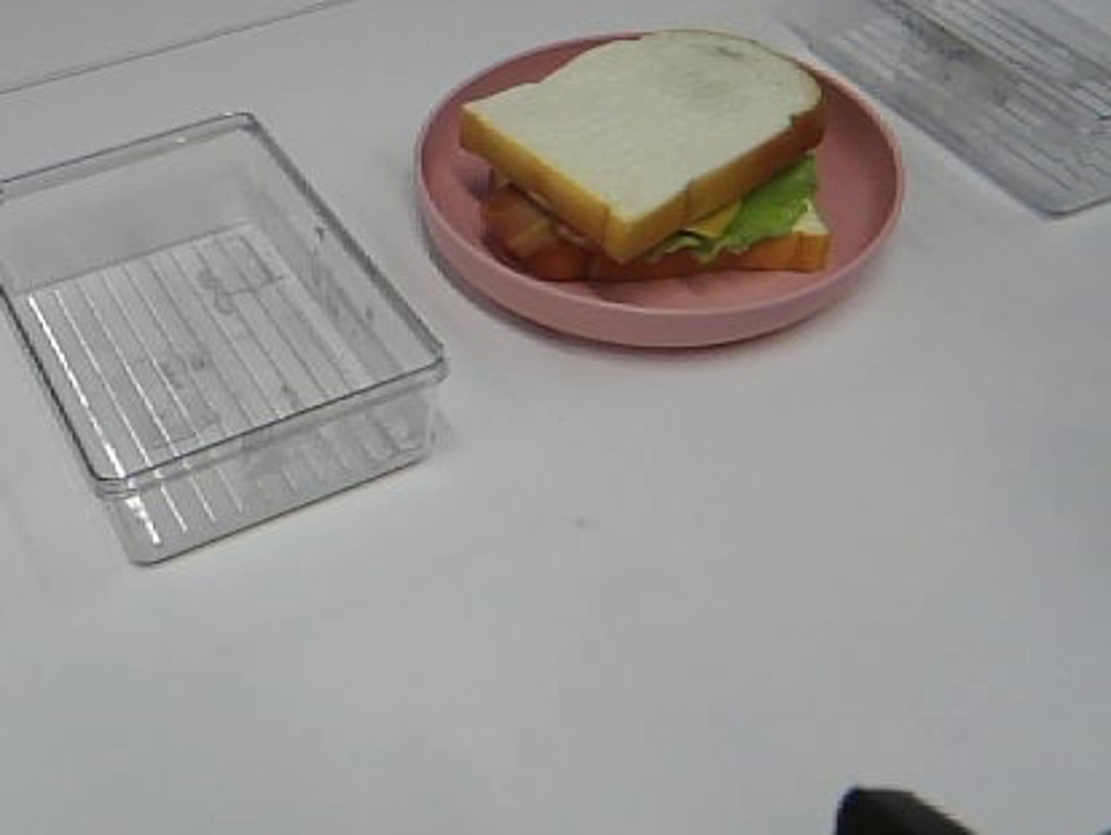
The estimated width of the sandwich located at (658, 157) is 134 millimeters.
